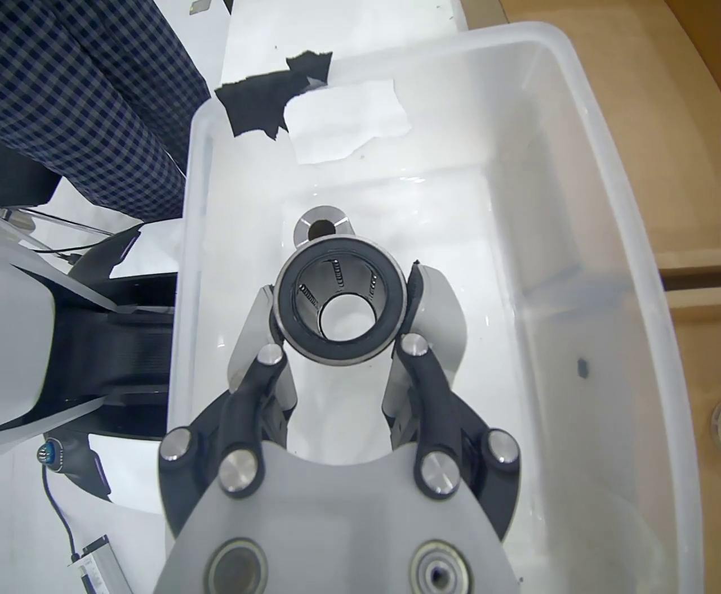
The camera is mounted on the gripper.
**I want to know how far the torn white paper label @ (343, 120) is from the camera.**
160 millimetres

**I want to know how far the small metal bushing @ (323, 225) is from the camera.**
170 millimetres

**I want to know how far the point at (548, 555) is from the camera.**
143 millimetres

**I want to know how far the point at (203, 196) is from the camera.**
145 millimetres

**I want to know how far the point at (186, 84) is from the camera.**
549 millimetres

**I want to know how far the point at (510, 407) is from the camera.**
168 millimetres

